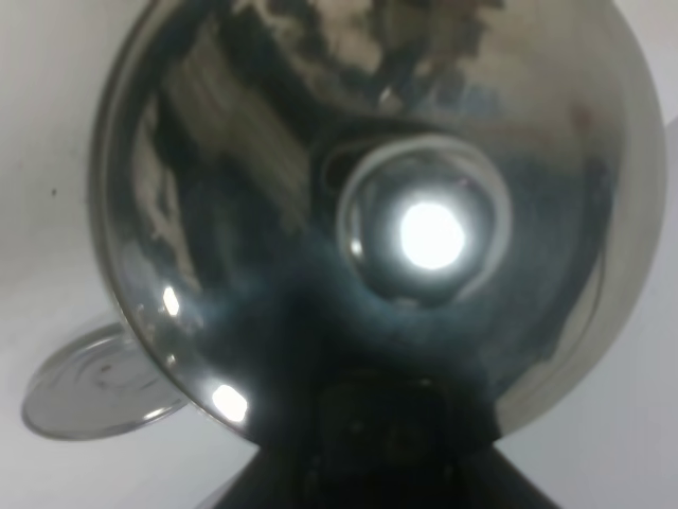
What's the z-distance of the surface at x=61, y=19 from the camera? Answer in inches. approximately 6.7 in
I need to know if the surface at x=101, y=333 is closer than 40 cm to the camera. yes
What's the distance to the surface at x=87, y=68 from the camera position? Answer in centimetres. approximately 18.4 cm
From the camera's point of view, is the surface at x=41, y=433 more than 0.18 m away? yes
